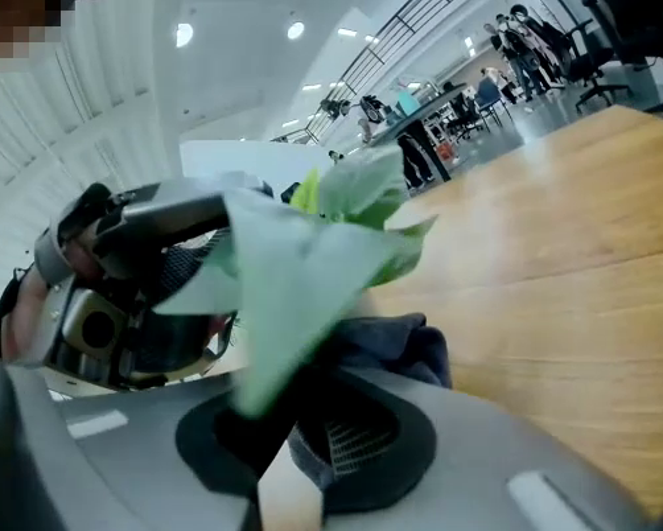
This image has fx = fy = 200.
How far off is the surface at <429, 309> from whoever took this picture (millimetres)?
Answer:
219 mm
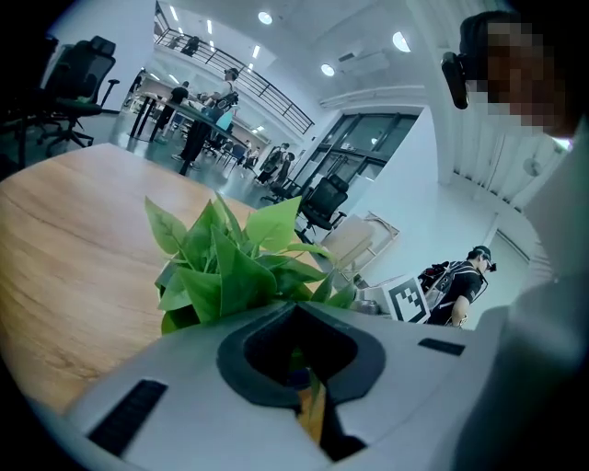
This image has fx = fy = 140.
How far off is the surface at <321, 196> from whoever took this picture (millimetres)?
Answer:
2148 mm
